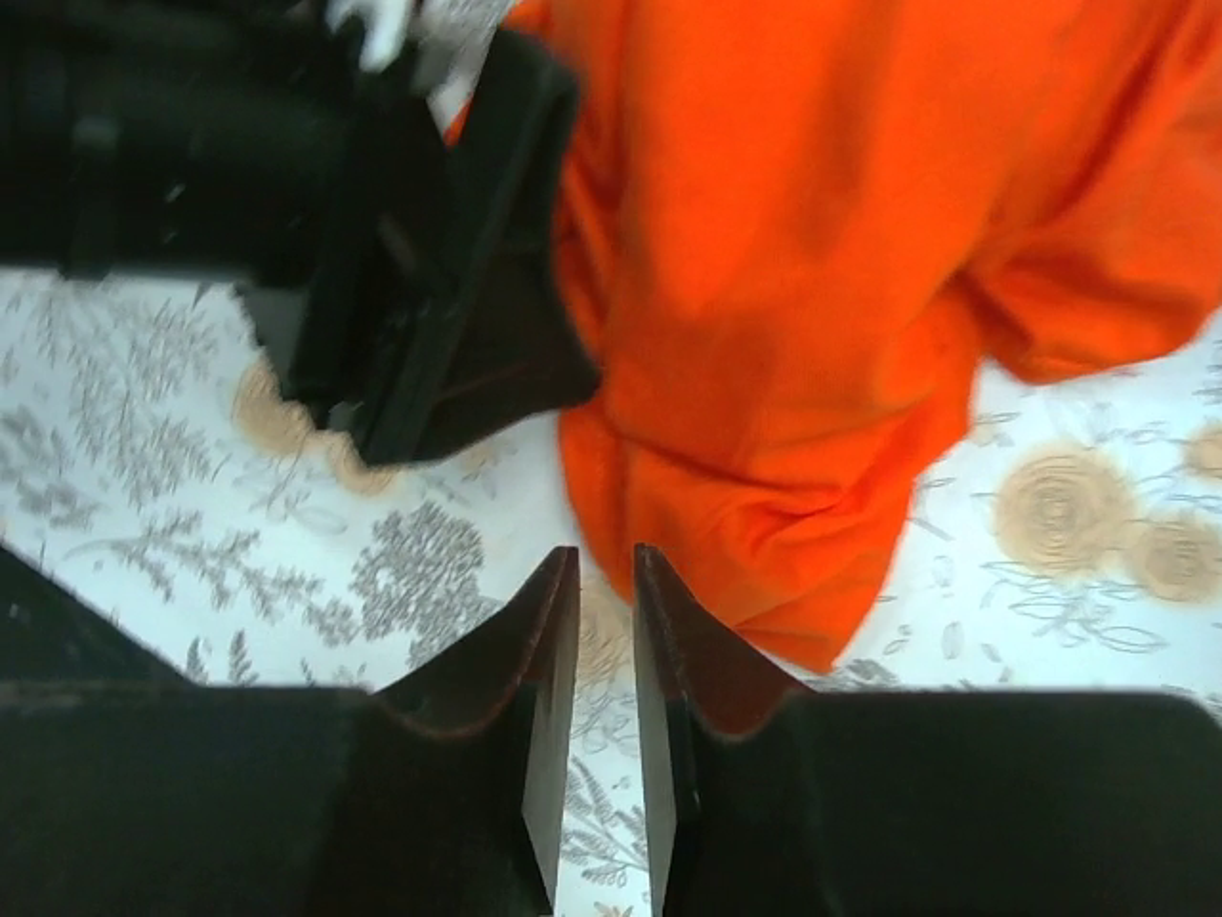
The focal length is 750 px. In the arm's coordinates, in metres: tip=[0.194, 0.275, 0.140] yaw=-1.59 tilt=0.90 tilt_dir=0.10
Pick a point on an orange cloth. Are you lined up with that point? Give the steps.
Orange cloth: pixel (833, 201)
Going straight down, the gripper lands at: (649, 534)
Offset right in the picture ≈ 0.050 m
Offset up in the picture ≈ 0.085 m
Picture right, in the arm's axes = (cos(yaw), sin(yaw)) = (cos(-1.59), sin(-1.59)) = (-0.019, -1.000)
Picture up, in the arm's axes = (-sin(yaw), cos(yaw)) = (1.000, -0.019)
Move = offset right * picture right + offset up * picture up = 0.050 * (-0.019, -1.000) + 0.085 * (1.000, -0.019) = (0.084, -0.052) m
New position = tip + move = (0.194, 0.275) + (0.084, -0.052) = (0.278, 0.223) m
Length of the move = sqrt(0.084^2 + (-0.052)^2) = 0.099 m
Lined up (within 0.02 m)? 0.099 >= 0.02, so no
